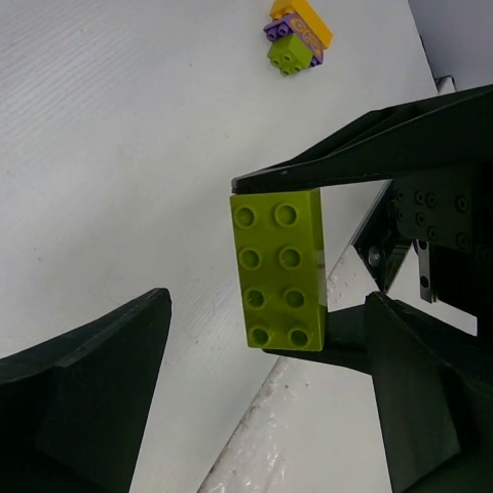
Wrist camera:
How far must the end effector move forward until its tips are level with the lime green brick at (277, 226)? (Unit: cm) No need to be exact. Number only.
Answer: 2
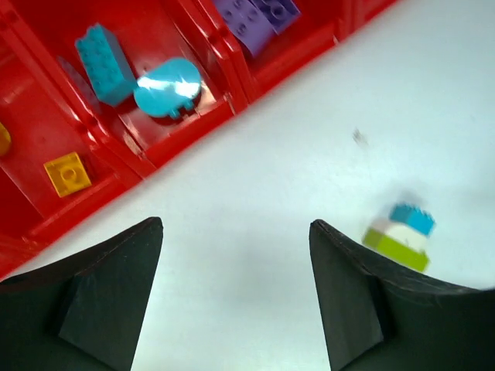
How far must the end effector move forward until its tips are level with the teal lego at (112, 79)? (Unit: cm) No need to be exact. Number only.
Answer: 15
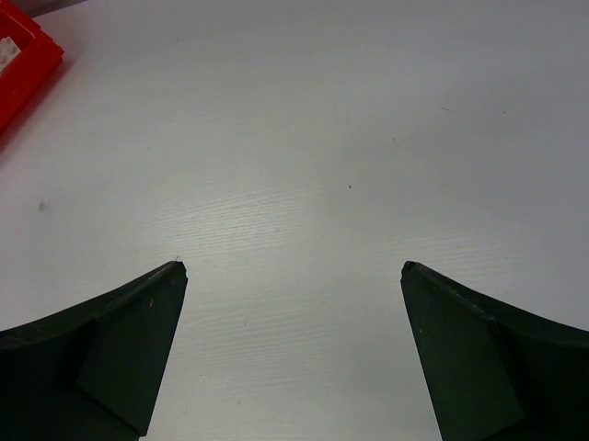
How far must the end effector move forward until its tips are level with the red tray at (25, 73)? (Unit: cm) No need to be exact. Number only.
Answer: 30
